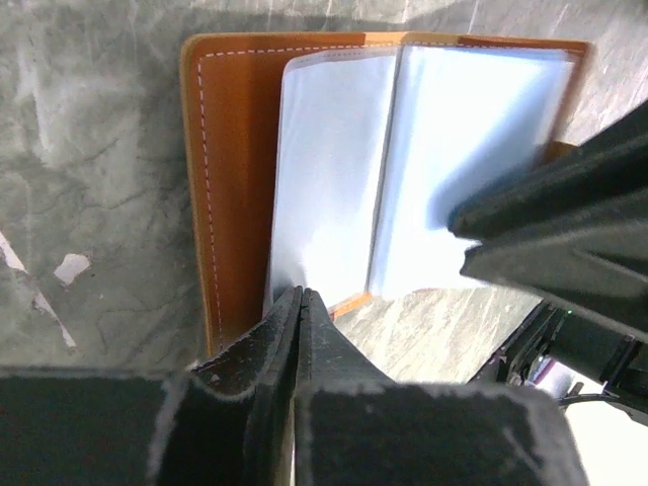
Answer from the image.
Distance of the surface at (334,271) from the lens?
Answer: Approximately 6.4 inches.
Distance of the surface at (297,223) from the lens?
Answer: Approximately 5.3 inches.
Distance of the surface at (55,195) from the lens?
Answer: Approximately 3.6 inches.
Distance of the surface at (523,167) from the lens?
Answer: Approximately 7.1 inches.
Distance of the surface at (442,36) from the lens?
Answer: Approximately 6.1 inches.
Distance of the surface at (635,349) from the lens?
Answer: Approximately 15.9 inches.
